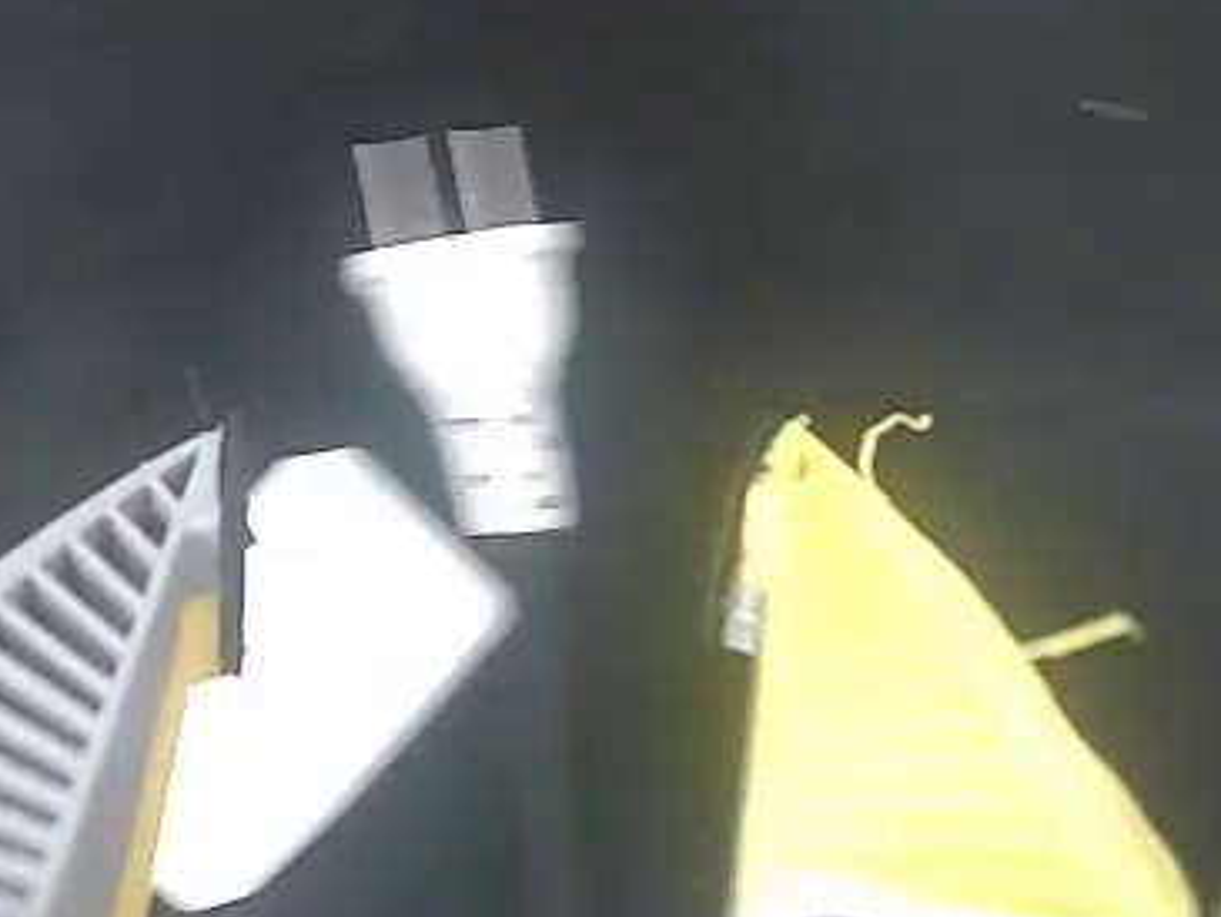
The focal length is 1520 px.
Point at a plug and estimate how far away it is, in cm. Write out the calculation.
Position in the image: (466, 332)
Edges: (461, 132), (461, 523)
Apparent size = 523 - 132 = 391 px
Actual size ~ 5.7 cm
Distance = focal length * actual size / apparent size = 1520 * 5.7 / 391 = 22.2 cm
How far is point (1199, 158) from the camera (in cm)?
22.7
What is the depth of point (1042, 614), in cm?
20.8
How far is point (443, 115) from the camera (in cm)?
22.3
